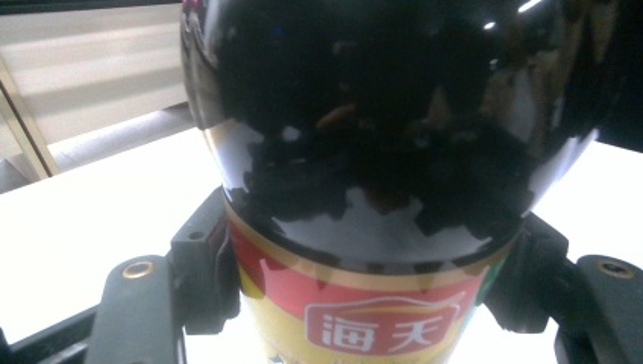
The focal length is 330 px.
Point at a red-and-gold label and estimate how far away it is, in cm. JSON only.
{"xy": [338, 316], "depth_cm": 6.3}
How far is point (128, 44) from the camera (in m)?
1.175
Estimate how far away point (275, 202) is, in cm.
5.2
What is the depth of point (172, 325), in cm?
5.3
